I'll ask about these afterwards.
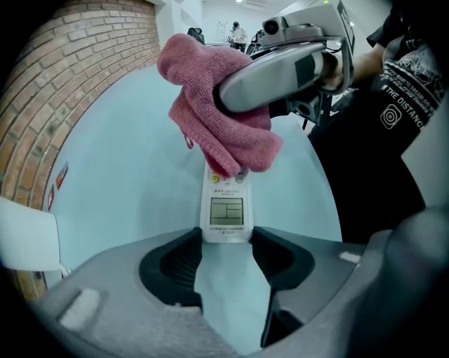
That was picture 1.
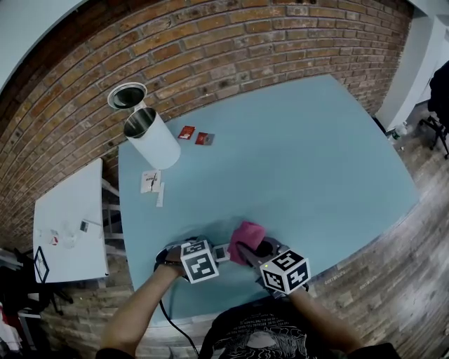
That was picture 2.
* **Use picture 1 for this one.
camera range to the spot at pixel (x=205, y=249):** 9.3 centimetres
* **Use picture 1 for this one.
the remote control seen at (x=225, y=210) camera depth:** 7.4 centimetres
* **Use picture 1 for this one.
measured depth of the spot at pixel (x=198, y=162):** 13.1 centimetres
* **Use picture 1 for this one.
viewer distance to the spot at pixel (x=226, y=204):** 7.5 centimetres
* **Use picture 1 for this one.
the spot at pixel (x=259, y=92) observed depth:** 7.1 centimetres
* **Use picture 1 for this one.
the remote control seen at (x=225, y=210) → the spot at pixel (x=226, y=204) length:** 0.4 centimetres
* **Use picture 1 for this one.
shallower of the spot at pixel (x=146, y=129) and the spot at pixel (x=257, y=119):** the spot at pixel (x=257, y=119)
